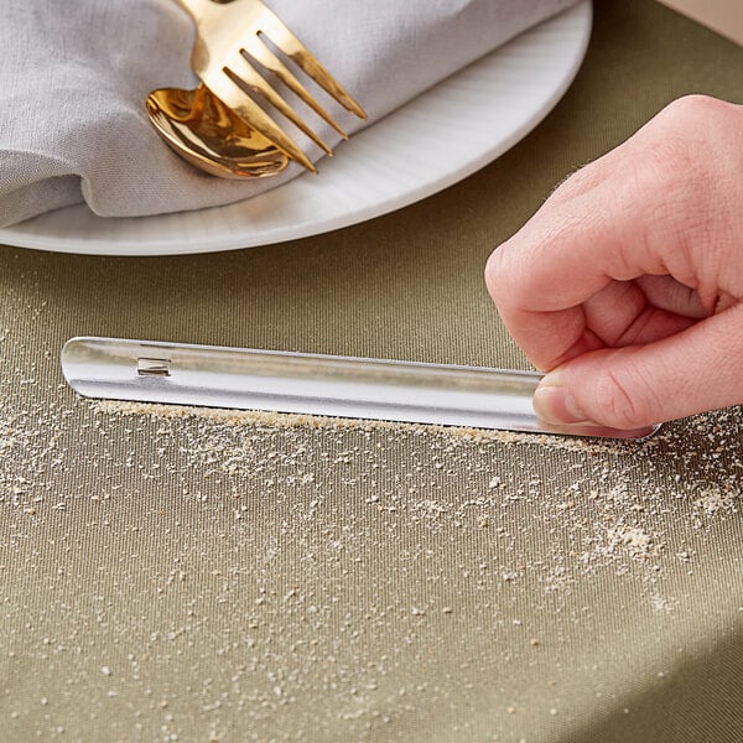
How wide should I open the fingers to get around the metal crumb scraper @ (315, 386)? Roughly 0.014 m.
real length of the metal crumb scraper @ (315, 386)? Roughly 0.155 m.
